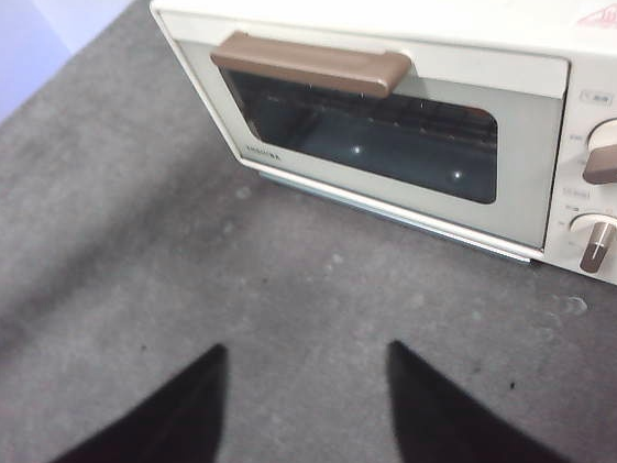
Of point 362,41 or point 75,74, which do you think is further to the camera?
point 75,74

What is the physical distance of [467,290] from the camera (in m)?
0.385

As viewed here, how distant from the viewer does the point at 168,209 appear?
0.533m

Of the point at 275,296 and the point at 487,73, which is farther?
the point at 275,296

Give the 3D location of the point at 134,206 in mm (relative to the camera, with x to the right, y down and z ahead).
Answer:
(-193, -28, 551)

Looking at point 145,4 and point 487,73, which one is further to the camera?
point 145,4

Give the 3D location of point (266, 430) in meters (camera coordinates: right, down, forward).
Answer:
(-0.031, 0.147, 0.365)

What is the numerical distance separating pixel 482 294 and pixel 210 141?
35.4cm

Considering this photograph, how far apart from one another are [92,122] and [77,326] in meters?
0.319

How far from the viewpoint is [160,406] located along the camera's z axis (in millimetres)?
89

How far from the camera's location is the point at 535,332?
1.158 feet

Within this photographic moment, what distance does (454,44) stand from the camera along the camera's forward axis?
0.253 meters

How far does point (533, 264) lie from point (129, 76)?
0.600 metres

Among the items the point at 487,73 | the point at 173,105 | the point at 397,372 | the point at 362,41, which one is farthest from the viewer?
the point at 173,105

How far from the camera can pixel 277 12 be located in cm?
31.5

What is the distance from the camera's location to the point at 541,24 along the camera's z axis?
0.237 meters

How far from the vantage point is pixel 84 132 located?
2.177 ft

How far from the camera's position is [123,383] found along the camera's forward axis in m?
0.422

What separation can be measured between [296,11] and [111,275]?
32.4 centimetres

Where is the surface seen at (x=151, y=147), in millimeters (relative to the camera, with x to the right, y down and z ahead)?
(-192, -102, 606)

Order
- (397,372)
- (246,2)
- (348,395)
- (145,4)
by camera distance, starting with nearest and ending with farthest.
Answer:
(397,372)
(246,2)
(348,395)
(145,4)

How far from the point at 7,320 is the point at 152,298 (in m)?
0.164

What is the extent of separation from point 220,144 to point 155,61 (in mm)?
241
